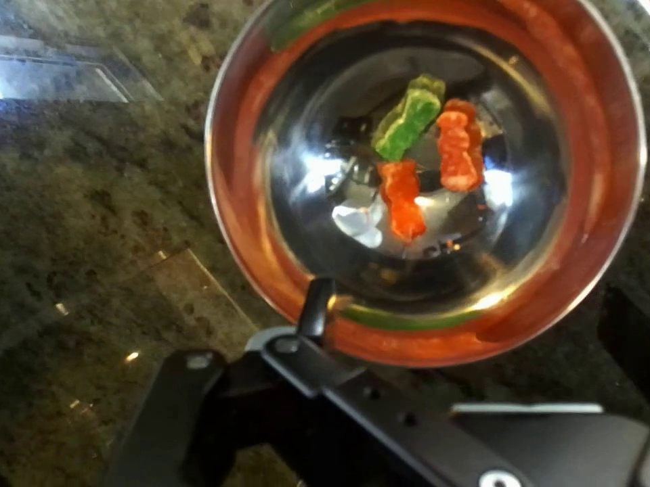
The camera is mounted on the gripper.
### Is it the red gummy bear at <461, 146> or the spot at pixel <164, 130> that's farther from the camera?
That would be the spot at pixel <164, 130>.

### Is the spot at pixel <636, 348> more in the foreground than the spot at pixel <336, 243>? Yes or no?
Yes

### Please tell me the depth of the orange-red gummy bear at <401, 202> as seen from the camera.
Approximately 19.2 cm.

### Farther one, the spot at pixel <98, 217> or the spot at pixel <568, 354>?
I'd go with the spot at pixel <98, 217>.

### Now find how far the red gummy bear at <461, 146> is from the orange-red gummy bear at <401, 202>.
About 3.1 cm.

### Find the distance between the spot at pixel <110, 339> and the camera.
Depth: 26.0 cm.

